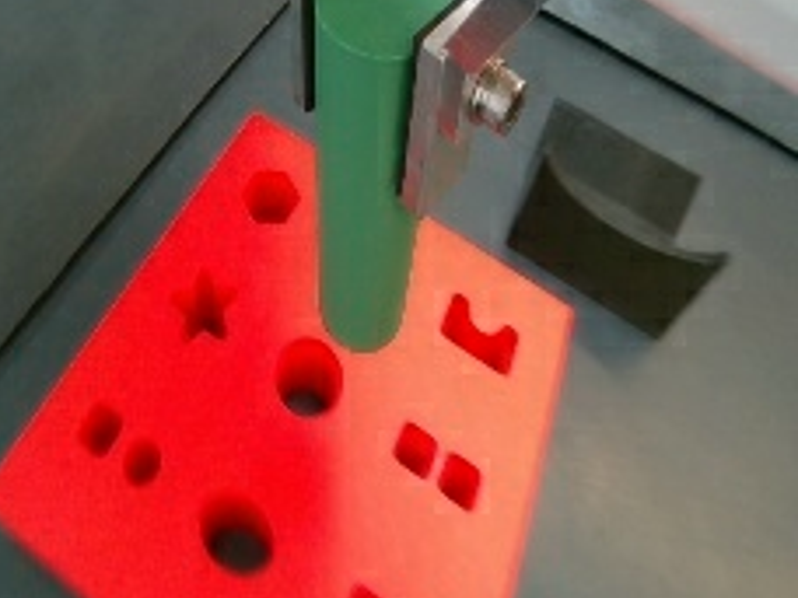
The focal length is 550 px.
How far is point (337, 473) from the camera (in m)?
0.270
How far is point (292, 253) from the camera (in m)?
0.327
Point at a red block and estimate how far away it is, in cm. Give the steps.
Pixel: (243, 494)
Edges: (107, 317), (512, 587)
Size in pixels = sqrt((512 - 107)^2 + (587 - 317)^2) = 487 px
Actual size: about 22.8 cm
Depth = focal length * actual size / size in pixels = 550 * 22.8 / 487 = 25.7 cm
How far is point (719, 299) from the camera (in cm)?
41.3
